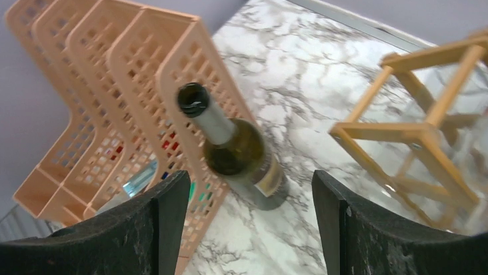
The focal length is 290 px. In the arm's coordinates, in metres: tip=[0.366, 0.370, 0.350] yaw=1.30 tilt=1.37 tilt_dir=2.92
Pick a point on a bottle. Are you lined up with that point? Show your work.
Bottle: pixel (242, 161)
Going straight down, the gripper lands at: (311, 252)
Error right in the picture ≈ -0.049 m
Error up in the picture ≈ 0.072 m
Picture right, in the arm's axes = (cos(yaw), sin(yaw)) = (cos(1.30), sin(1.30)) = (0.267, 0.964)
Picture up, in the arm's axes = (-sin(yaw), cos(yaw)) = (-0.964, 0.267)
Move = error right · picture right + error up · picture up = -0.049 · (0.267, 0.964) + 0.072 · (-0.964, 0.267) = (-0.082, -0.028) m
Goal = tip + move = (0.366, 0.370) + (-0.082, -0.028) = (0.284, 0.342) m
Distance to move = √((-0.082)² + (-0.028)²) = 0.087 m
Lined up (within 0.02 m)? 0.087 ≥ 0.02, so no
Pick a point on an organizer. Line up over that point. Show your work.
Organizer: pixel (118, 50)
Going straight down, the gripper lands at: (311, 252)
Error right in the picture ≈ -0.176 m
Error up in the picture ≈ 0.189 m
Picture right, in the arm's axes = (cos(yaw), sin(yaw)) = (cos(1.30), sin(1.30)) = (0.267, 0.964)
Picture up, in the arm's axes = (-sin(yaw), cos(yaw)) = (-0.964, 0.267)
Move = error right · picture right + error up · picture up = -0.176 · (0.267, 0.964) + 0.189 · (-0.964, 0.267) = (-0.229, -0.119) m
Goal = tip + move = (0.366, 0.370) + (-0.229, -0.119) = (0.137, 0.251) m
Distance to move = √((-0.229)² + (-0.119)²) = 0.258 m
Lined up before the move (within 0.02 m)? 0.258 ≥ 0.02, so no
